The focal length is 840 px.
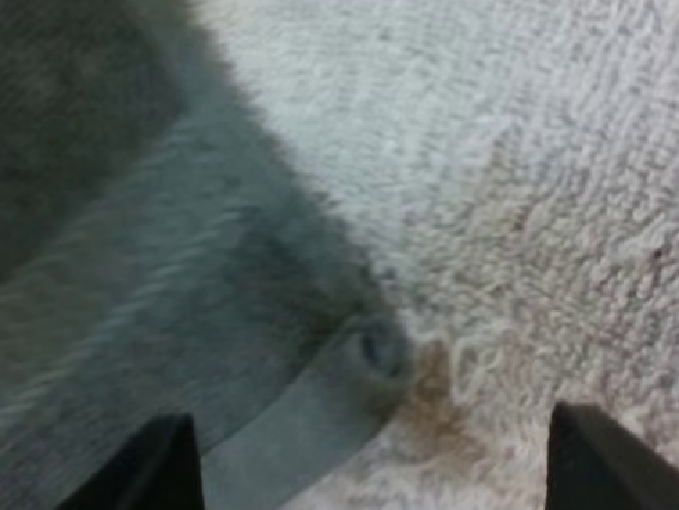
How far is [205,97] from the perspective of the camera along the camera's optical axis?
6.50 inches

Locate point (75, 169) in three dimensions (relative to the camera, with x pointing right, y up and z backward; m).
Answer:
(-0.056, 0.018, -0.180)

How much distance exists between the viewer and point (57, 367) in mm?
188

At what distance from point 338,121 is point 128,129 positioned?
4.7 cm

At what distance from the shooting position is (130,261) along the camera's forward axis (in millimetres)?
178

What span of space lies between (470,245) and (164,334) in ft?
0.232

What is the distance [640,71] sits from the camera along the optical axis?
130mm

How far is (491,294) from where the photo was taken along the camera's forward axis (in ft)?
0.483

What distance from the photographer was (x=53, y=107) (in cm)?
18.0

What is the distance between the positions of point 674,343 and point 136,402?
111mm

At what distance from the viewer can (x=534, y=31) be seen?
136 mm

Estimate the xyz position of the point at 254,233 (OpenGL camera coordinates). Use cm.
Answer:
(-1.7, 0.4, -16.7)

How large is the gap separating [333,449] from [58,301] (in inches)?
2.72

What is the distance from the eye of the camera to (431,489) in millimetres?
160

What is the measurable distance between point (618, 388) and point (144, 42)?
110 mm

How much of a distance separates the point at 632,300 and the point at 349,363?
0.176 feet

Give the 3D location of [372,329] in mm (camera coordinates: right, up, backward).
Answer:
(6, -14, -159)

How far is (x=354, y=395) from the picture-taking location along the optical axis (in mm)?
164

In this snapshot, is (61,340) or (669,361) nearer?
(669,361)
